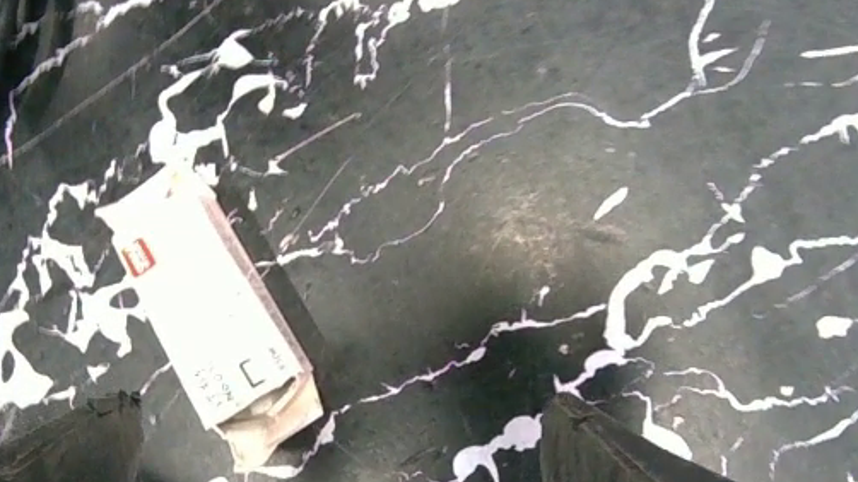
| the small white staple box at pixel column 229, row 342 longest dimension | 75 millimeters |
| the small white staple box at pixel column 229, row 342_width | 29 millimeters |
